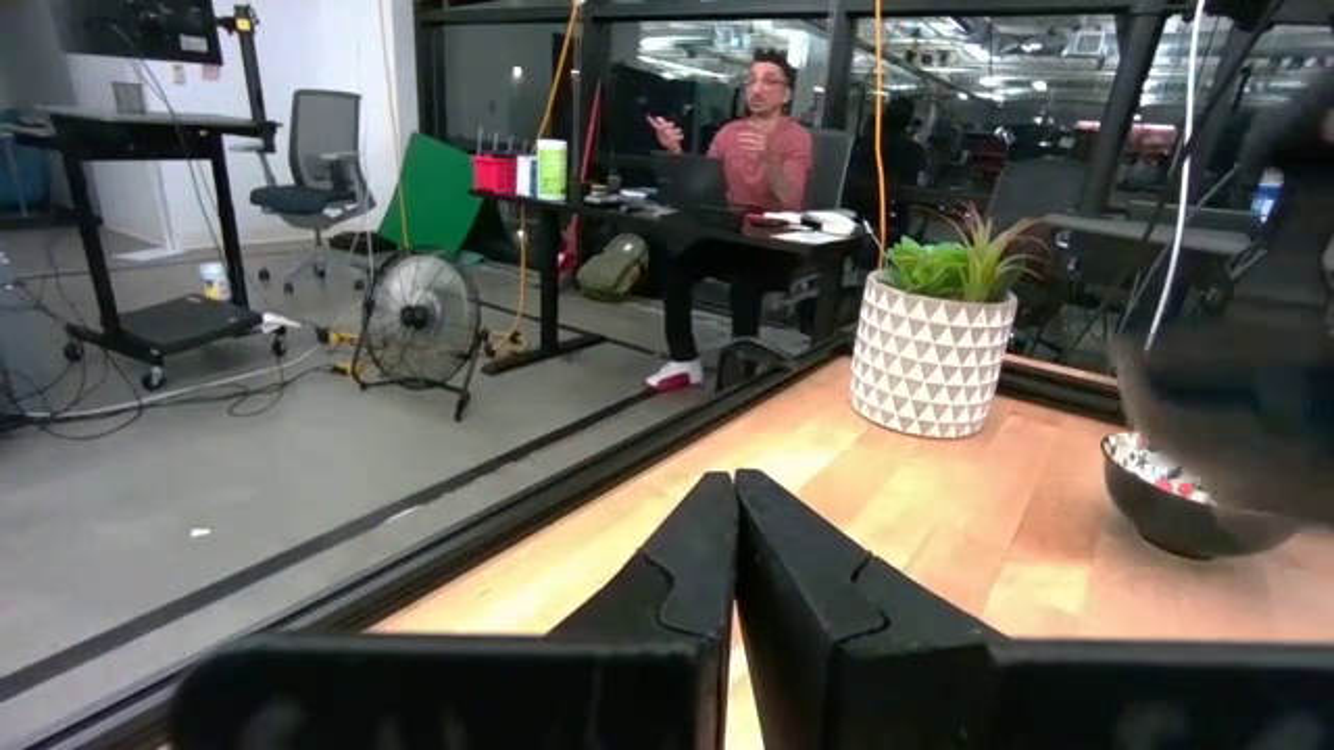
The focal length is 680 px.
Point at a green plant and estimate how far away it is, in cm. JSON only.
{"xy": [970, 269], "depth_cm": 58.1}
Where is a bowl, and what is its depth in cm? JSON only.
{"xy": [1197, 530], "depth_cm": 41.3}
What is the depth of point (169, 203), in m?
3.51
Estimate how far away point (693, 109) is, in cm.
349.0
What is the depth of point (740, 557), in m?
0.09
